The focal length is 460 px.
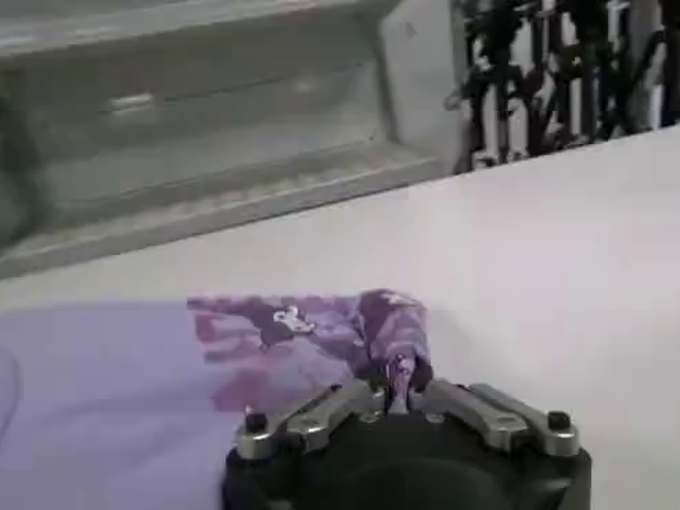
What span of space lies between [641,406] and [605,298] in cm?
9.8

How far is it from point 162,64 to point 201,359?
1.068m

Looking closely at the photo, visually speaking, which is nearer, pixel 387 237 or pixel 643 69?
pixel 387 237

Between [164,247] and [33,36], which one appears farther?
[33,36]

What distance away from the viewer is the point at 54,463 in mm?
230

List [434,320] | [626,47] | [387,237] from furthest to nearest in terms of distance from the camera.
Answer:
[626,47] → [387,237] → [434,320]

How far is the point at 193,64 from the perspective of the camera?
116.0 centimetres

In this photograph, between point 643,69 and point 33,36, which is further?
point 643,69

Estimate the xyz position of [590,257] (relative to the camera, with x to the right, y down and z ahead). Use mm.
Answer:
(183, 1, 322)

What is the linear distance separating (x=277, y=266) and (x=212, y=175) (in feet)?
2.977

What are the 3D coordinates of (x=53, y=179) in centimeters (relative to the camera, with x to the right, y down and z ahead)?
(-71.1, -18.8, 117.3)

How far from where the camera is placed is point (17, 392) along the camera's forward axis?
11.37 inches

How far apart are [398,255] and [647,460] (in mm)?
247

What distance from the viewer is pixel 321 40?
1.201 m

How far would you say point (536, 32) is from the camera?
94.2cm

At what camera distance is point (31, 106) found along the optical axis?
3.672ft

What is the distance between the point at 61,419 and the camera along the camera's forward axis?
0.260 m

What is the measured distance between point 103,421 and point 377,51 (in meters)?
1.186

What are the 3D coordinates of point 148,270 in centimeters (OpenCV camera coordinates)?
(-19.0, 1.6, 46.7)

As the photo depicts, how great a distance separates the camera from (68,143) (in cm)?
115.8

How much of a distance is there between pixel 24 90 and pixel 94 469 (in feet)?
3.894

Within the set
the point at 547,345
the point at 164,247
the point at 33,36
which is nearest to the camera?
the point at 547,345

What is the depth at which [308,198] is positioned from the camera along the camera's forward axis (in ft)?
3.115
